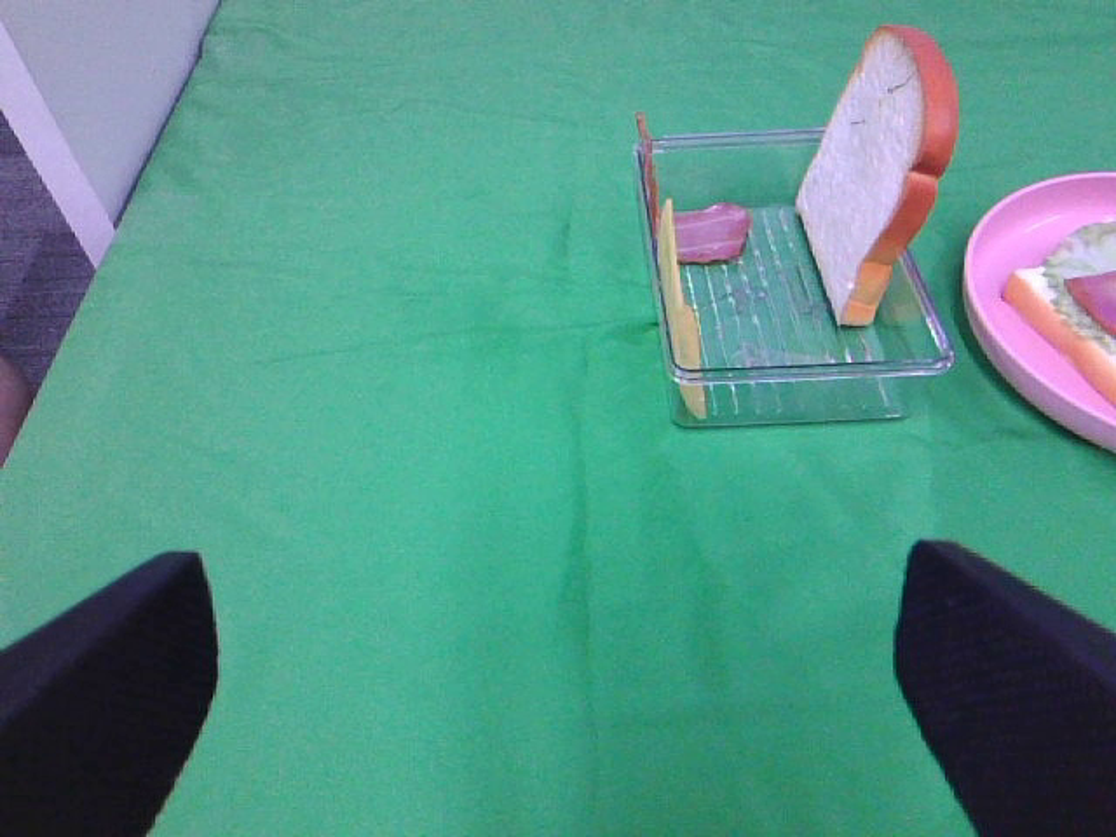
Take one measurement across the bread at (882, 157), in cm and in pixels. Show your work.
Physical size ≈ 13.7 cm
Opposite edges: (825, 290), (934, 40)
Apparent size = sqrt((934 - 825)^2 + (290 - 40)^2) = 273 px
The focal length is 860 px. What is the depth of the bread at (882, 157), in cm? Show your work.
Distance from the camera = focal length * physical size / apparent size = 860 * 13.7 / 273 = 43.2 cm
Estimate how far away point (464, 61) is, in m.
0.67
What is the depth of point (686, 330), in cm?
42.6
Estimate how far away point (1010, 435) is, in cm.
43.2
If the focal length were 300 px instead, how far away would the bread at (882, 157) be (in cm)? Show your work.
Distance from the camera = focal length * physical size / apparent size = 300 * 13.7 / 273 = 15.1 cm
